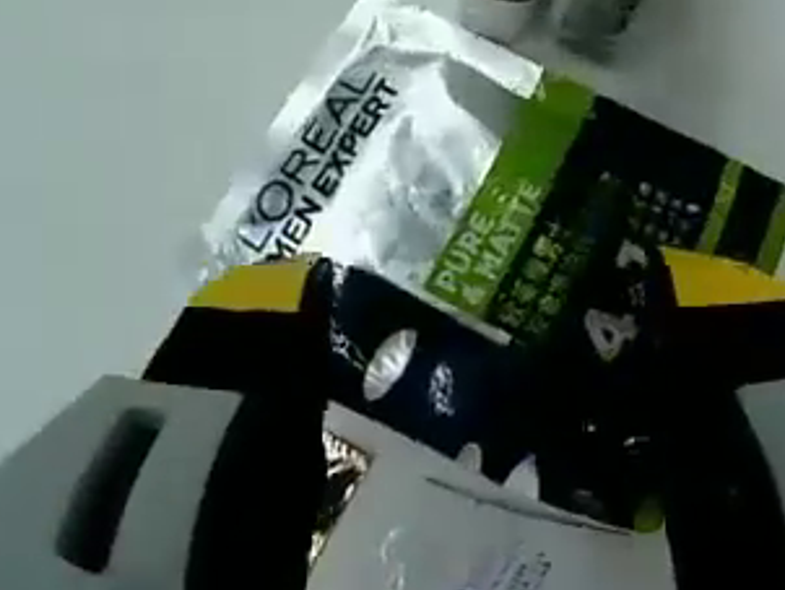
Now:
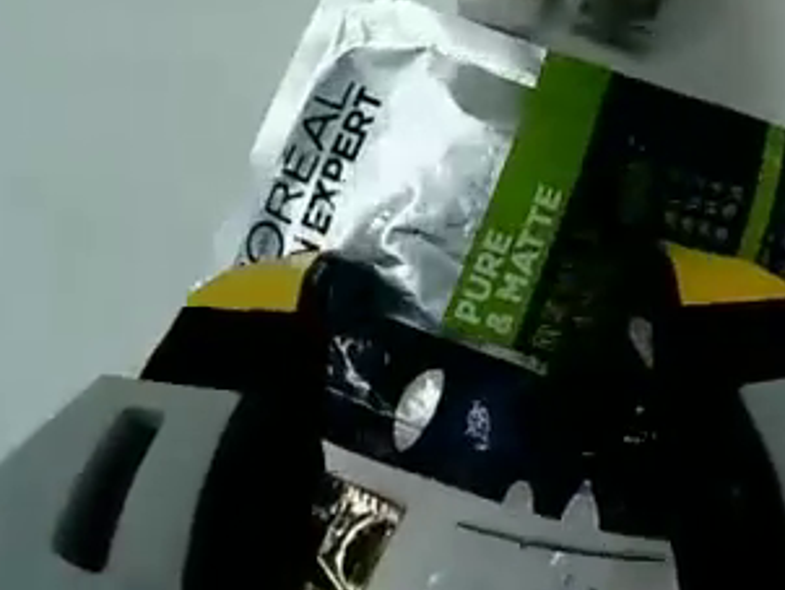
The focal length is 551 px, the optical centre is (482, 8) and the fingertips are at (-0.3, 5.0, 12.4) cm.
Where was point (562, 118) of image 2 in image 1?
[549, 125]
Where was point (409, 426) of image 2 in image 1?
[379, 381]
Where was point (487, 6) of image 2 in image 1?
[490, 15]
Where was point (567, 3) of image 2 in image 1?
[553, 16]
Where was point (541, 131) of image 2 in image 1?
[529, 134]
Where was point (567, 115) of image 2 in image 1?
[553, 124]
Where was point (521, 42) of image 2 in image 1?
[520, 59]
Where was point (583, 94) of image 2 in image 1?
[568, 108]
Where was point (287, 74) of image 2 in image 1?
[315, 61]
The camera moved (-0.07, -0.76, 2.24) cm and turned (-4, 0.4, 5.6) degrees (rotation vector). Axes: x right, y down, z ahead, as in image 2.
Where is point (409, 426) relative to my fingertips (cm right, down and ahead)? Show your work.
Same point in image 1: (379, 381)
Lens distortion: too large to triangulate
Depth by eye ≈ 10.1 cm
Right of the camera ≈ -1.7 cm
Down from the camera ≈ 9.8 cm
Offset = (right, down, depth) − fingertips = (-1.7, 9.8, 10.1) − (-0.3, 5.0, 12.4) = (-1.4, 4.8, -2.3) cm
Would closing now pinch that exact spot? no
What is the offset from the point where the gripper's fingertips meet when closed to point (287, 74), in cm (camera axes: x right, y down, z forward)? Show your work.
Same point in image 1: (315, 61)
Lens distortion: small
Corrected for the turn = (315, 61) rotated by (4, -0.4, -5.6) degrees = (316, 39)
Shift in y = 39 − 74 = -35 px
Pixels from centre = 39 − 8 = 31 px
Depth = (focal length × move down − pixels from centre × move ahead) / shift = (551 × (-0.76) − 31 × 2.24) / (-35) = (-418.76 − 69.44) / (-35) = -488.2 / (-35) = 13.9 cm
Right of the camera ≈ -5.2 cm
Down from the camera ≈ 1.7 cm
Offset = (right, down, depth) − fingertips = (-5.2, 1.7, 13.9) − (-0.3, 5.0, 12.4) = (-4.9, -3.3, 1.5) cm
Would closing now pinch that exact spot? no
